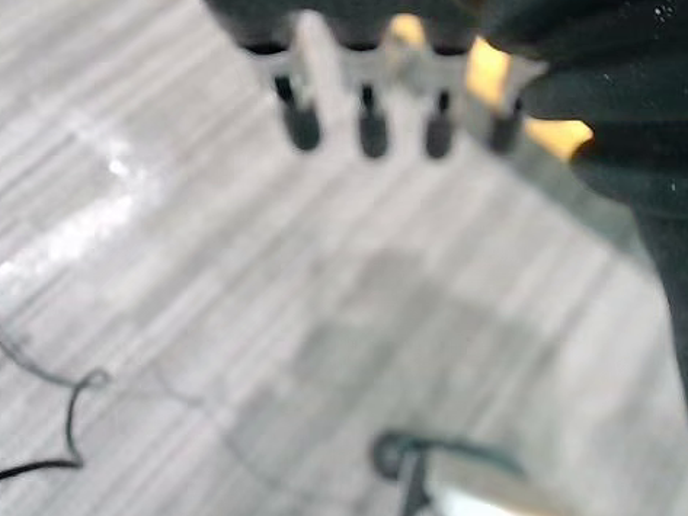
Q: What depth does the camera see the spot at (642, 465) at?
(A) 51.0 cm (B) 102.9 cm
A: (A)
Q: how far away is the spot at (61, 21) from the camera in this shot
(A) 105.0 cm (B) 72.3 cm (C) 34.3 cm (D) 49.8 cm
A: (B)
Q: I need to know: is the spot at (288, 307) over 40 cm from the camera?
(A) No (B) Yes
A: (B)
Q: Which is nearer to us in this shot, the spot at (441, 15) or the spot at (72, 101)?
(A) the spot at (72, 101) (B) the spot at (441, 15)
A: (B)
